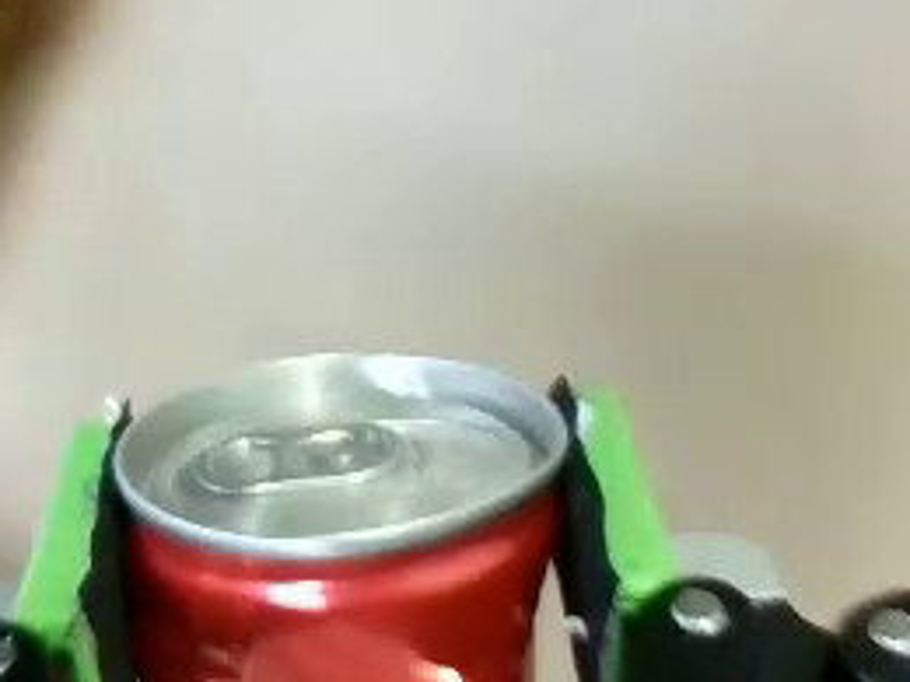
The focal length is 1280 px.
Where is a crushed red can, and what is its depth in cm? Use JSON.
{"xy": [302, 613], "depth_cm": 12.4}
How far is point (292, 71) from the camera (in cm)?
30.7
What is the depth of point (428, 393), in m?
0.160
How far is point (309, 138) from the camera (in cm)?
30.7
